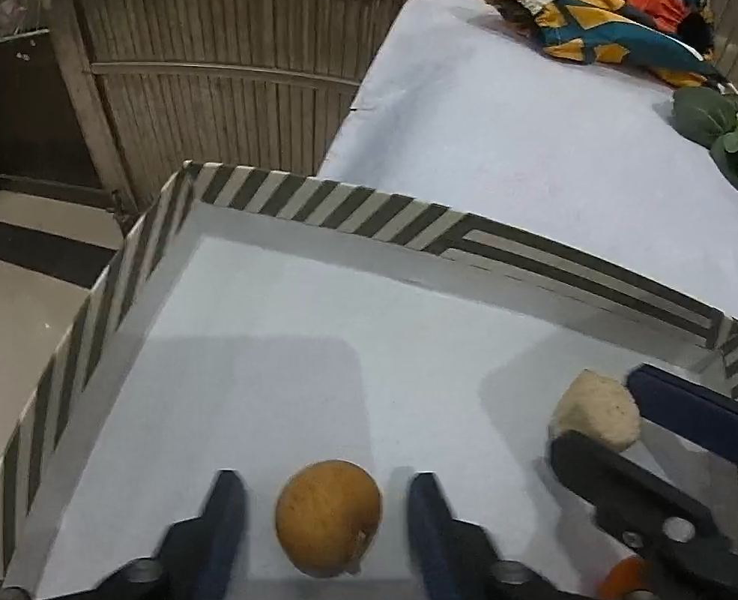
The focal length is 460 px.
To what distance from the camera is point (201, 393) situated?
0.136 metres

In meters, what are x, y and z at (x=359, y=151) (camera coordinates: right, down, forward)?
(-0.004, -0.084, 0.250)

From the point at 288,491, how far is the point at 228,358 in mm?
54

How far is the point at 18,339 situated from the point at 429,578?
1.297m

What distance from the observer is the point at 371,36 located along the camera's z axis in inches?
24.19

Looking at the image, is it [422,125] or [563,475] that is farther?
[422,125]

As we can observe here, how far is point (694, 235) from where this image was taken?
22.5cm

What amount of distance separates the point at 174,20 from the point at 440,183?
0.706 m

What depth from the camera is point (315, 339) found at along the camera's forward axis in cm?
15.2

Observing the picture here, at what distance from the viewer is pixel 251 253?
17.1 centimetres

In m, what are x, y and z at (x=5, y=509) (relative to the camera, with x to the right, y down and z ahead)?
(-0.091, 0.049, 0.080)

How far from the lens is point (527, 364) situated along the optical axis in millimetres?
155

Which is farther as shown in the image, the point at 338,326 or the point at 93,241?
the point at 93,241

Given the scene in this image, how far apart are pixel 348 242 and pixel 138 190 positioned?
1.062 metres

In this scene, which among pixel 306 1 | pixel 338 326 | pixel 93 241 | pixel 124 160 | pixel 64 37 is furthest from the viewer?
pixel 93 241

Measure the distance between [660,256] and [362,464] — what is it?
0.190m

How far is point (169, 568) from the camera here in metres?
0.070

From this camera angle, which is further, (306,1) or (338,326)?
(306,1)

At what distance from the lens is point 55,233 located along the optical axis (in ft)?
3.940

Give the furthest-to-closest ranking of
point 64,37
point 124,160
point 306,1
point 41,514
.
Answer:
point 124,160 → point 64,37 → point 306,1 → point 41,514

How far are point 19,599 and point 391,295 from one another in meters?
0.145

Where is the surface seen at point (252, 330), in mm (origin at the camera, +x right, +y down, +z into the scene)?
(-39, 10, 152)

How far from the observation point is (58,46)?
2.255ft
